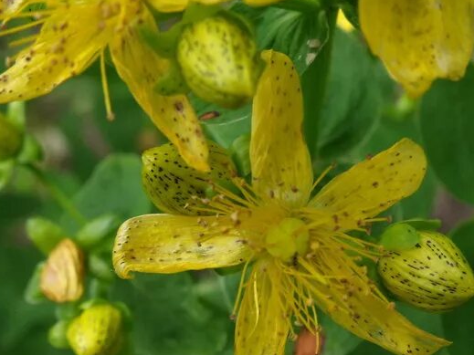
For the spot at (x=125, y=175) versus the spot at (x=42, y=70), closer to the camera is the spot at (x=42, y=70).
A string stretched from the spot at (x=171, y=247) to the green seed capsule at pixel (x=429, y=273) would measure 0.8 inches.
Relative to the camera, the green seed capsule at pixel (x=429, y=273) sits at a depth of 4.5 inches.
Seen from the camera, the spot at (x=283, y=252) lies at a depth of 4.7 inches.
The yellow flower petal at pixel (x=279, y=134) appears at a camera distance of 4.5 inches.
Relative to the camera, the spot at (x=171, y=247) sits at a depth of 4.6 inches.
